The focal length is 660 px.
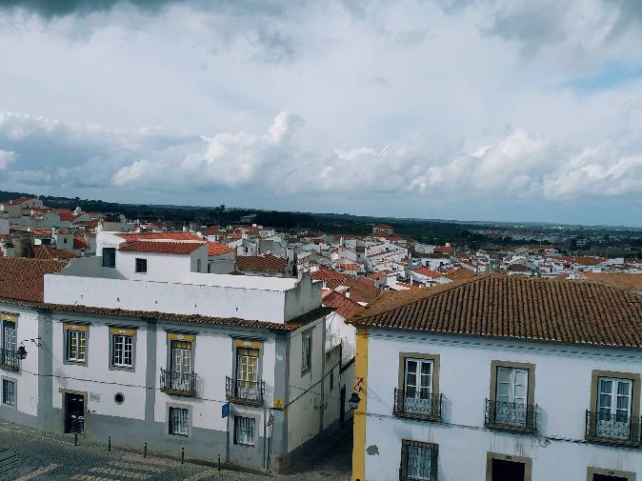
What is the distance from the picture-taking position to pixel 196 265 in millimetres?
30385

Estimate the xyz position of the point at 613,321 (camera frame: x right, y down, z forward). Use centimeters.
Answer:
(912, 252, 2017)

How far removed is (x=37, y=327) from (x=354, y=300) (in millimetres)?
17639

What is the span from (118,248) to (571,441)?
2112cm

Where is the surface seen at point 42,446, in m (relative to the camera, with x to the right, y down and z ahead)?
(-10.97, 8.12, 26.18)

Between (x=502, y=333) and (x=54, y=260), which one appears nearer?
(x=502, y=333)

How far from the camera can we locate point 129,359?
85.2ft

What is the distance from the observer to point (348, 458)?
1019 inches

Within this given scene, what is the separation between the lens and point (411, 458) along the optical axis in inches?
839

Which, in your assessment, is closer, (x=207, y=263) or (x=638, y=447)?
(x=638, y=447)

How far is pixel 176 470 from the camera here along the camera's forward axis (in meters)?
23.9

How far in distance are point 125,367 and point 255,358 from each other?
5.65 meters

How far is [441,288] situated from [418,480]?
287 inches

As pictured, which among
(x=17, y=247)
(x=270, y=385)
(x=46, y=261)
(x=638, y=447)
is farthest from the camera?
(x=17, y=247)

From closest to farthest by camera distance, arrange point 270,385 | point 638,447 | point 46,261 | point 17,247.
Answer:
1. point 638,447
2. point 270,385
3. point 46,261
4. point 17,247

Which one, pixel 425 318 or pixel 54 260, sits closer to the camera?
pixel 425 318

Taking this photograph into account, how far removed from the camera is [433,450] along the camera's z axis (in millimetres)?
20963

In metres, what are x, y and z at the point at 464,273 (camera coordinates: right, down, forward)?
(13.26, 3.10, 60.45)

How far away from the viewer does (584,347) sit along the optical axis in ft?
63.5

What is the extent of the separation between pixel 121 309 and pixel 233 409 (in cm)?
601

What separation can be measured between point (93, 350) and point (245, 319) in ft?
22.5

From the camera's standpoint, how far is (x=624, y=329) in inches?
775

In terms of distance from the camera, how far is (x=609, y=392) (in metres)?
19.4
